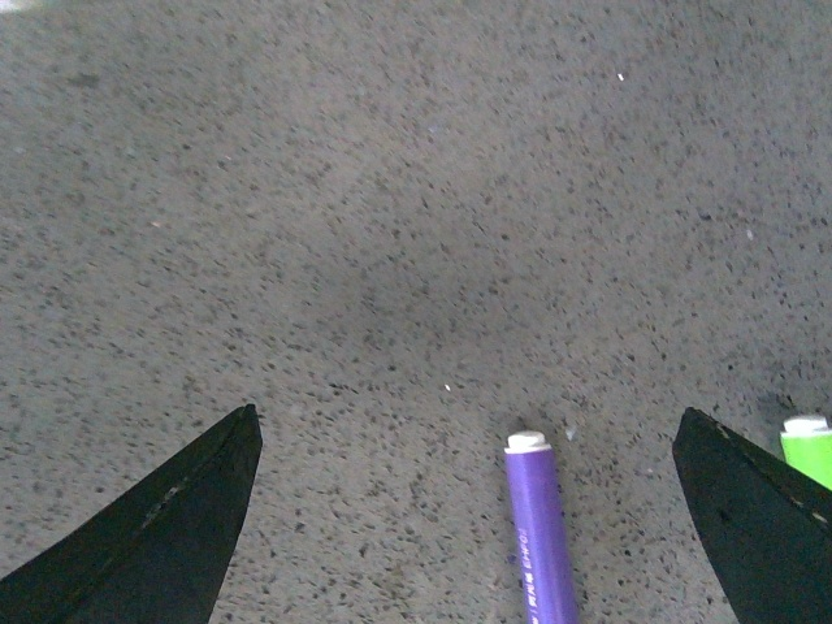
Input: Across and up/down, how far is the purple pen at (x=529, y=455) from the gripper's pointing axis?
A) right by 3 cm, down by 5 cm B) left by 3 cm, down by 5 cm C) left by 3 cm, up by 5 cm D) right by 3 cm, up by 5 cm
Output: A
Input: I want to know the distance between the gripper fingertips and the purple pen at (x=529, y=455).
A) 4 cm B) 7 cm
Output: B
